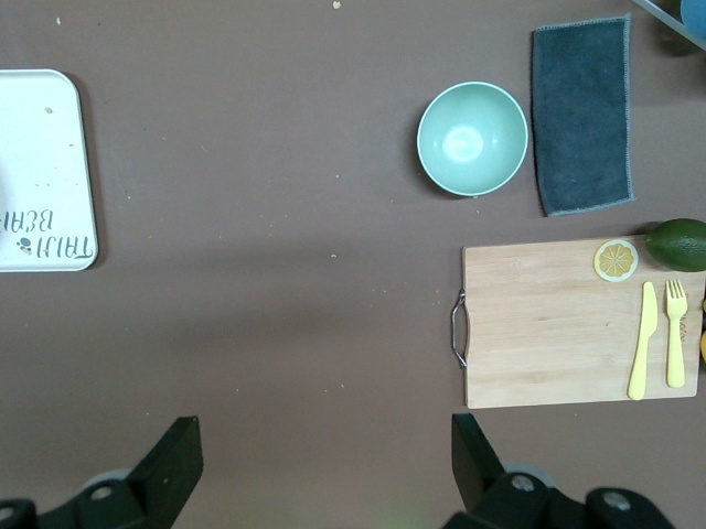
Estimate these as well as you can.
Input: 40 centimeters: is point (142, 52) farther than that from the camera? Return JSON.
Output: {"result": true}
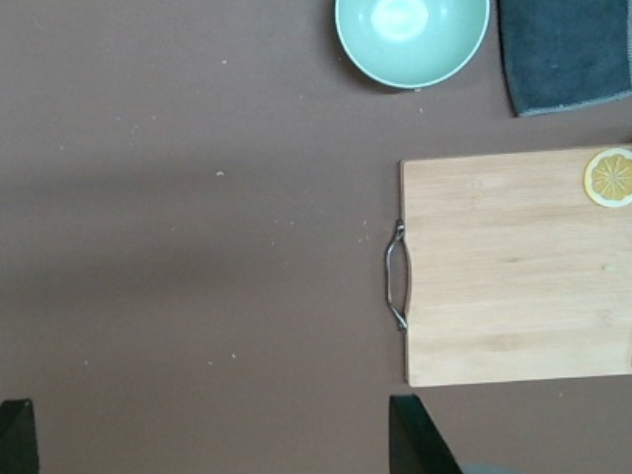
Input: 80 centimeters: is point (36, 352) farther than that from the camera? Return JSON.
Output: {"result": false}
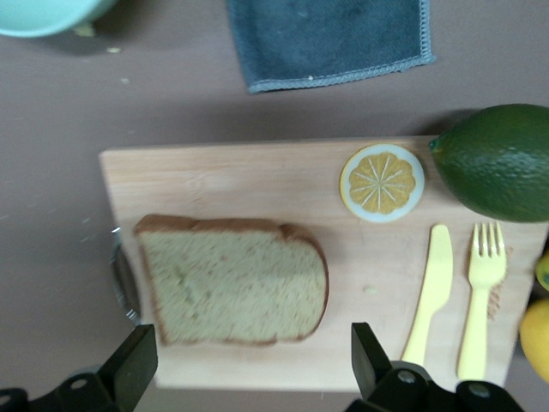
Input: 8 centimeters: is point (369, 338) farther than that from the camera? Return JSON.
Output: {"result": true}
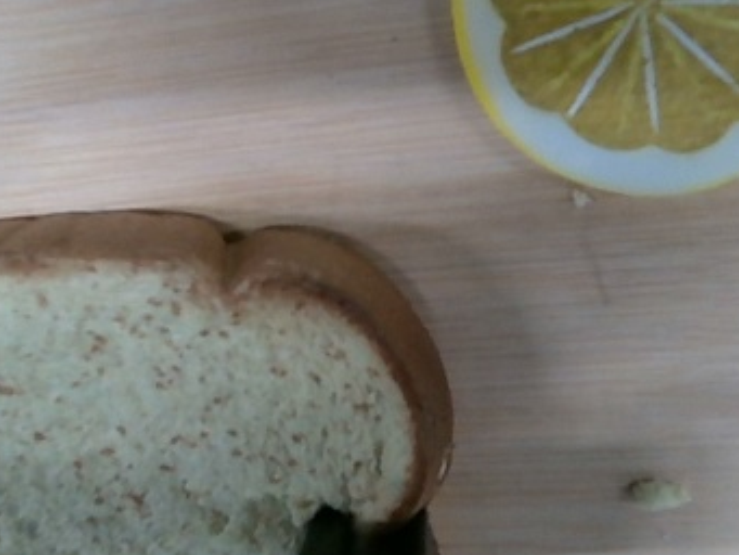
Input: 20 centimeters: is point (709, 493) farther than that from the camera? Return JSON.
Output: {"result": false}
